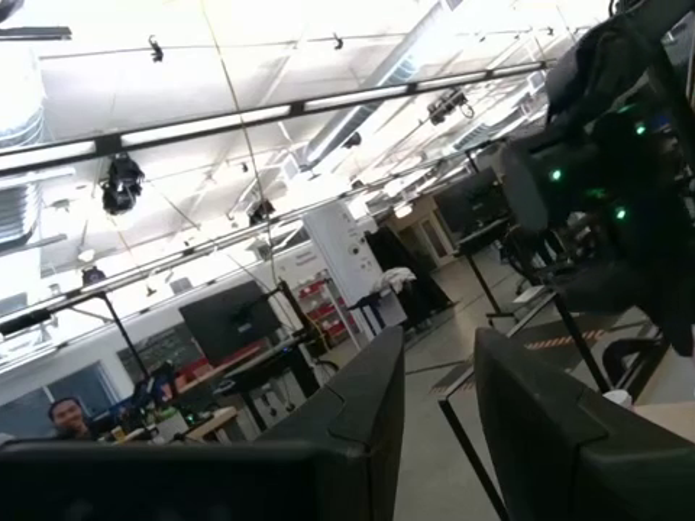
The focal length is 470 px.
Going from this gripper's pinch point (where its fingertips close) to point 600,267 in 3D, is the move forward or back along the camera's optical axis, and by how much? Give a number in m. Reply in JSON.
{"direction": "forward", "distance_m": 0.239}

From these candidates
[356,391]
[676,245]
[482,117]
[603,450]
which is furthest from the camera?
[482,117]

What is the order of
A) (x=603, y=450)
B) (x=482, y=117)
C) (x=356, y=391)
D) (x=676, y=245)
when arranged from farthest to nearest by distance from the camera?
(x=482, y=117), (x=676, y=245), (x=356, y=391), (x=603, y=450)

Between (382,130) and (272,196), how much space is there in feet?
4.250

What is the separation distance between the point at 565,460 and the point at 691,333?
36.6cm

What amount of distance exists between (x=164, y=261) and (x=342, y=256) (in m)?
1.707

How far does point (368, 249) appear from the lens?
487.2 cm

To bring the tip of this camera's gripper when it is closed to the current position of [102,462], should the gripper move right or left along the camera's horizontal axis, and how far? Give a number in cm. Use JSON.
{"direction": "left", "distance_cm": 4.1}

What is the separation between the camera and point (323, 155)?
471.0 centimetres

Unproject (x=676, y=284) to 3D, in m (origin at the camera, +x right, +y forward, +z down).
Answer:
(0.252, 0.332, 0.018)

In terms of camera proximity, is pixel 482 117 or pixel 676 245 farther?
pixel 482 117

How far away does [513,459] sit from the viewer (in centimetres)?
7.6

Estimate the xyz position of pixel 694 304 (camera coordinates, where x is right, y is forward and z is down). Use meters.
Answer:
(0.265, 0.330, 0.034)

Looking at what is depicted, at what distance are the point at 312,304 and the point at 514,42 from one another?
3.194 meters

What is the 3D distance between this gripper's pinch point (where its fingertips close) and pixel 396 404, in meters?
0.030

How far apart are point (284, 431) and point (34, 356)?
513.0cm

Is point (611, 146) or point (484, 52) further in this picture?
point (484, 52)

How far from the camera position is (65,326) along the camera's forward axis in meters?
4.424

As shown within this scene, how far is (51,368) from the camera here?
4.399m

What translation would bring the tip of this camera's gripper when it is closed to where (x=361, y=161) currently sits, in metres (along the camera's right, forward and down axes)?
(0.130, 4.698, -1.031)

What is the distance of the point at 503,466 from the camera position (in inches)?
3.33

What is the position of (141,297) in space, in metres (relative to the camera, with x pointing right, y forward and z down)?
(-1.936, 4.653, 0.351)

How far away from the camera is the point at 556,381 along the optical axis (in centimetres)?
7.3

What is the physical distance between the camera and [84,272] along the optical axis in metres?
4.500

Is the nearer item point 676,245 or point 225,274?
point 676,245

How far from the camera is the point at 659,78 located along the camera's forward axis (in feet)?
2.548

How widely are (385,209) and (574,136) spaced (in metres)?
4.615
